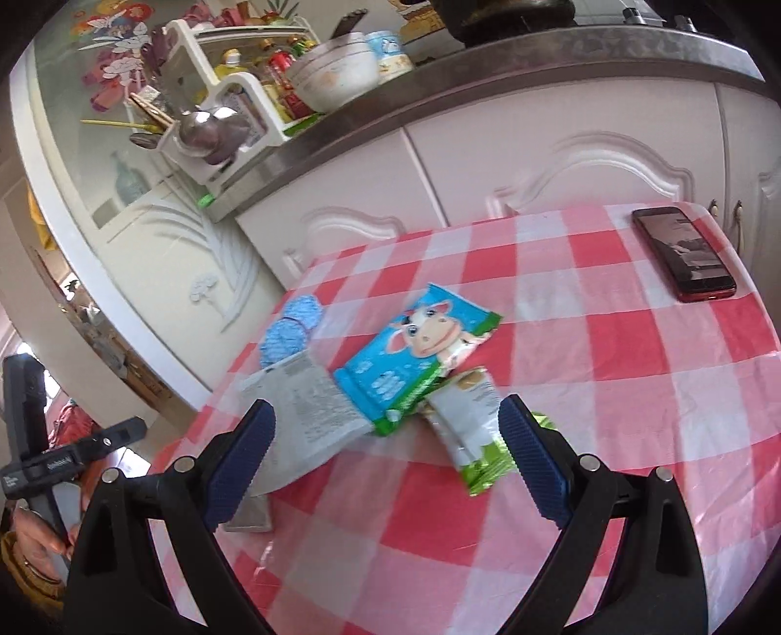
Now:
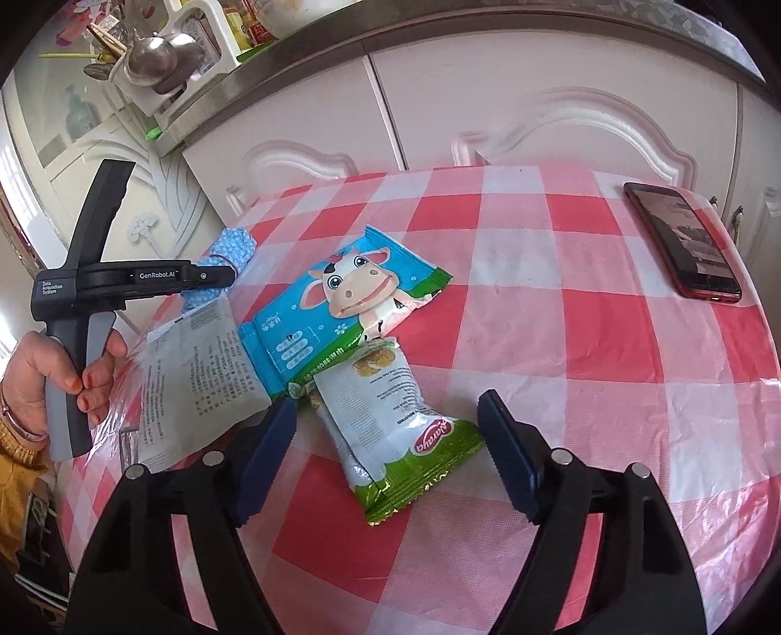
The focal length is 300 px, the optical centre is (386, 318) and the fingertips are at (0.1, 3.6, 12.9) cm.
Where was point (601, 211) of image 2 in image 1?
[614, 243]
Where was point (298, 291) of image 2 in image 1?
[383, 340]
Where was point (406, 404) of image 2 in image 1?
[494, 402]
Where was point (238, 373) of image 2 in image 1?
[342, 407]
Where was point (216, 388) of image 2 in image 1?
[324, 420]
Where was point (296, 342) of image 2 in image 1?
[389, 379]
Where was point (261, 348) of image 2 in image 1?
[357, 387]
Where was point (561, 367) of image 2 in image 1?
[590, 373]
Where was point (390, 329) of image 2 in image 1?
[462, 361]
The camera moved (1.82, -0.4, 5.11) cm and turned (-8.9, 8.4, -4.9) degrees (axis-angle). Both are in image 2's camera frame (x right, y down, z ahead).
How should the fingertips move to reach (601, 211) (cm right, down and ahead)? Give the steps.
In image 1: (614, 243)
Lens distortion: too large to triangulate
Depth ≈ 17.7 cm
Right of the camera ≈ 16.7 cm
Down from the camera ≈ -8.3 cm
Offset = (right, down, depth) - fingertips = (16.7, -8.3, 17.7) - (0.1, 3.6, 12.9) = (16.6, -11.9, 4.8) cm
Between the fingers? no
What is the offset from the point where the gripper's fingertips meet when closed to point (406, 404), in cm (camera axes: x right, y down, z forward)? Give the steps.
In image 1: (494, 402)
Lens distortion: too large to triangulate
Depth ≈ 10.5 cm
Right of the camera = (x - centre x) × depth / focal length = (406 - 386) × 10.5 / 300 = 0.7 cm
Down from the camera = (y - centre y) × depth / focal length = (404 - 318) × 10.5 / 300 = 3.0 cm
Offset = (right, down, depth) - fingertips = (0.7, 3.0, 10.5) - (0.1, 3.6, 12.9) = (0.6, -0.6, -2.4) cm
Between the fingers? maybe
